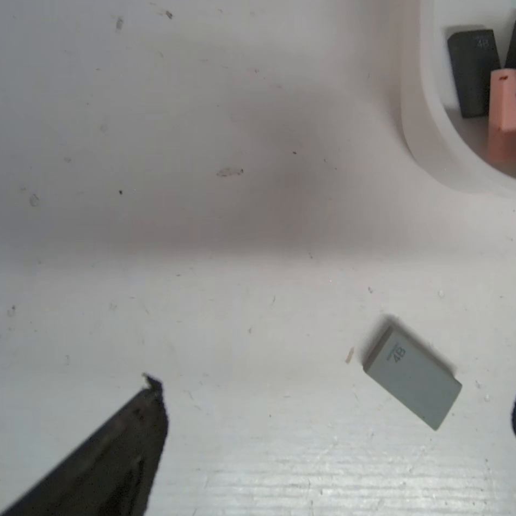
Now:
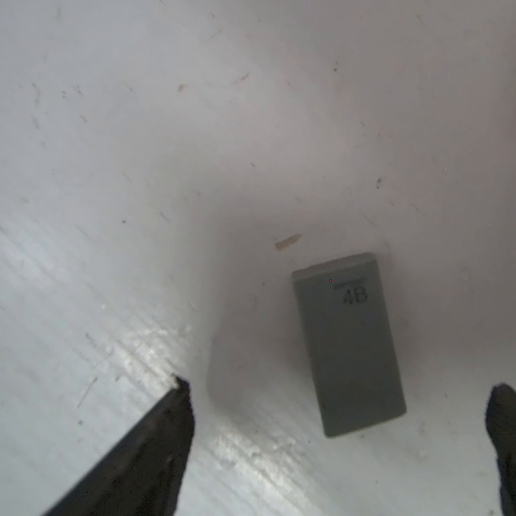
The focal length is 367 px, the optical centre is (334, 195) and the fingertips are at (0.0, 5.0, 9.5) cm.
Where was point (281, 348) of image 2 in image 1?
[384, 407]
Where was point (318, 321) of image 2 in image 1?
[391, 381]
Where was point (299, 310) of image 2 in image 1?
[379, 383]
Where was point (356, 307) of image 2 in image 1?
[403, 358]
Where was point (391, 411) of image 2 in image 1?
[455, 390]
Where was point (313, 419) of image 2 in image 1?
[422, 426]
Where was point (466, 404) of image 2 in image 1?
[489, 354]
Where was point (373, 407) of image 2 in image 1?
[444, 397]
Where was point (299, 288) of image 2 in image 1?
[371, 373]
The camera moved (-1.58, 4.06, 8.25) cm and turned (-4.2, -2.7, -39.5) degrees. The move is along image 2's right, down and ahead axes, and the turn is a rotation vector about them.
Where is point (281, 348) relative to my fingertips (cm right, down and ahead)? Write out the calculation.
In image 1: (384, 407)
Lens distortion: small, but non-square pixels can throw off triangulation
Depth by eye: about 11.0 cm
Right of the camera: about -1.6 cm
Down from the camera: about 4.3 cm
From the fingertips = (right, down, depth) - fingertips = (-1.6, 4.3, 11.0) - (0.0, 5.0, 9.5) = (-1.6, -0.7, 1.5) cm
Is that point where the fingertips would close? no
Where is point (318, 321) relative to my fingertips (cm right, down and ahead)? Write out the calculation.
In image 1: (391, 381)
Lens distortion: small, but non-square pixels can throw off triangulation
Depth by eye: about 10.2 cm
Right of the camera: about -0.4 cm
Down from the camera: about 3.3 cm
From the fingertips = (right, down, depth) - fingertips = (-0.4, 3.3, 10.2) - (0.0, 5.0, 9.5) = (-0.4, -1.7, 0.7) cm
Is that point where the fingertips would close? maybe
